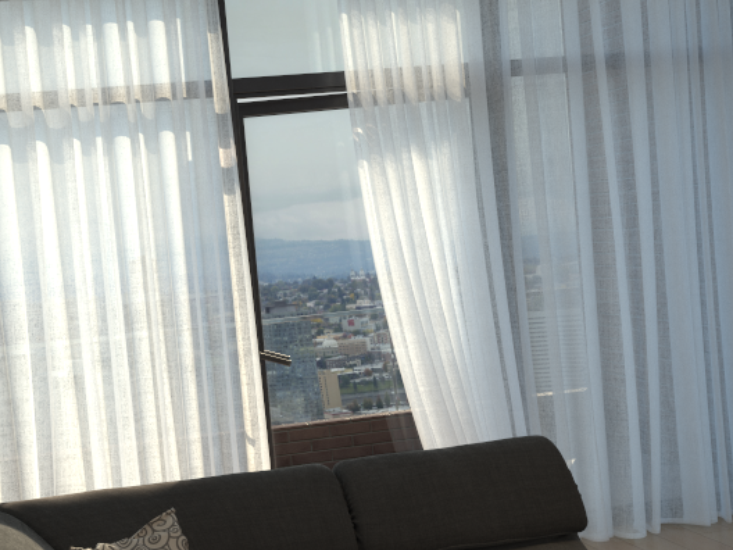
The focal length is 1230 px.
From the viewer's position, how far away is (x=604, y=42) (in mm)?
5372

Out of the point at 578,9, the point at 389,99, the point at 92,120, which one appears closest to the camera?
the point at 92,120

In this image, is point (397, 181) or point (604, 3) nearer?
point (397, 181)

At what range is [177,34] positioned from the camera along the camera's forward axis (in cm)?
473

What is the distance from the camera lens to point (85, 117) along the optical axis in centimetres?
464

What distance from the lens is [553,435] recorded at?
524 cm

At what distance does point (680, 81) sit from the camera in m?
5.33

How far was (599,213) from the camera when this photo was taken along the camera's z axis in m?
5.27

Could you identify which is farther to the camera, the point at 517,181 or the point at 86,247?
the point at 517,181

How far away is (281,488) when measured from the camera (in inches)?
129

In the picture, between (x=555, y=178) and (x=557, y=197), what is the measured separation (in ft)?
0.26

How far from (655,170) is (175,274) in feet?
6.82

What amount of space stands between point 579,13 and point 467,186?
916 millimetres

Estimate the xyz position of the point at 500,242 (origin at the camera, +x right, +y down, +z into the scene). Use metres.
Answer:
(0.54, -0.13, 5.07)

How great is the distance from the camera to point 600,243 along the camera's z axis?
527cm

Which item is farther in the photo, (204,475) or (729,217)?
(729,217)

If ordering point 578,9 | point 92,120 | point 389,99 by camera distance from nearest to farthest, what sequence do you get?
point 92,120, point 389,99, point 578,9

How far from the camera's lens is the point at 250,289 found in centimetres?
481

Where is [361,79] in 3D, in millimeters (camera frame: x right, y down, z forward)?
(-23, -765, 4889)

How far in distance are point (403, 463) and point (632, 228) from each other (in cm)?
229

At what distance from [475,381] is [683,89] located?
1.53 m

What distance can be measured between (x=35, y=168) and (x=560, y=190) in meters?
2.12

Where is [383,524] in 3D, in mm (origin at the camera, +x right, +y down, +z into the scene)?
(45, 659, 3256)
